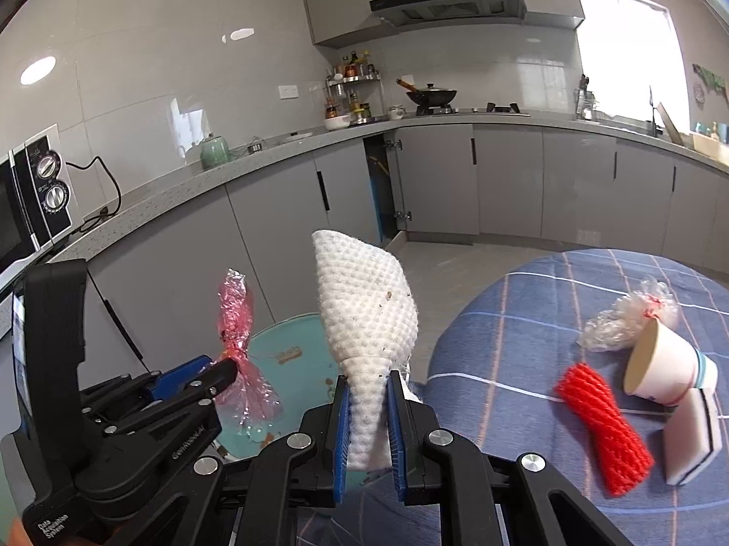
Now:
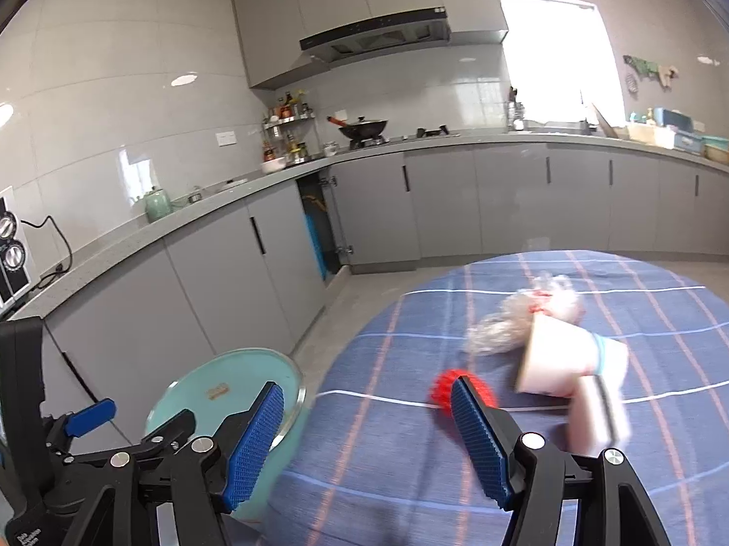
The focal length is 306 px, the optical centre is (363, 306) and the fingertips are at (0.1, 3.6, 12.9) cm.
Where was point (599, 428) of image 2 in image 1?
[703, 439]
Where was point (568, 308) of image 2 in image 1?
[672, 318]
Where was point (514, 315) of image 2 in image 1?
[627, 316]
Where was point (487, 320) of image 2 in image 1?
[603, 317]
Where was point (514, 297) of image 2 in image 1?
[629, 298]
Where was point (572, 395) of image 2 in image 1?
[673, 403]
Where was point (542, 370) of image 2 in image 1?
[656, 376]
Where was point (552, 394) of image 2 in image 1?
[656, 400]
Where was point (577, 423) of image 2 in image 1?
[680, 432]
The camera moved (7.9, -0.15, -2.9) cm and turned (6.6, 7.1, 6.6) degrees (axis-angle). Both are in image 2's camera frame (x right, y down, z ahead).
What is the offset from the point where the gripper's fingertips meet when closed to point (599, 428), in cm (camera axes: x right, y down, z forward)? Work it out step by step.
Same point in image 1: (703, 439)
Lens distortion: too large to triangulate
Depth ≈ 13.1 cm
Right of the camera ≈ 14.1 cm
Down from the camera ≈ 7.3 cm
Offset = (right, down, depth) - fingertips = (14.1, 7.3, 13.1) - (0.1, 3.6, 12.9) = (14.0, 3.7, 0.2) cm
Between the fingers? no
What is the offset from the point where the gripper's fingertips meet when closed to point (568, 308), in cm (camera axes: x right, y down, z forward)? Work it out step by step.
Same point in image 1: (672, 318)
Lens distortion: too large to triangulate
Depth ≈ 23.6 cm
Right of the camera ≈ 18.9 cm
Down from the camera ≈ 0.2 cm
Offset = (right, down, depth) - fingertips = (18.9, 0.2, 23.6) - (0.1, 3.6, 12.9) = (18.8, -3.4, 10.7) cm
Between the fingers? no
